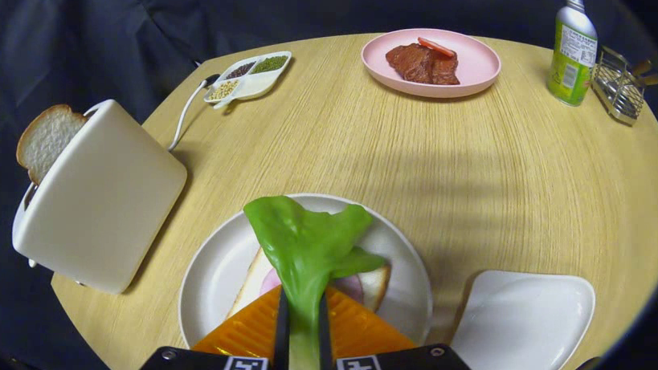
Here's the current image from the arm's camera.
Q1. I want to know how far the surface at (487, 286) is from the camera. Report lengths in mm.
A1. roughly 155mm

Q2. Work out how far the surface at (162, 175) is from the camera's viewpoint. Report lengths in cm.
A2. roughly 26.9cm

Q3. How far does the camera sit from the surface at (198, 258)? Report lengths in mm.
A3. roughly 200mm

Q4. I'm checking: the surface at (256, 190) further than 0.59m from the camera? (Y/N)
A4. N

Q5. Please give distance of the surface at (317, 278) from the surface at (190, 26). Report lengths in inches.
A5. roughly 41.4in

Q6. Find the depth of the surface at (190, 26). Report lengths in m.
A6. roughly 0.703m

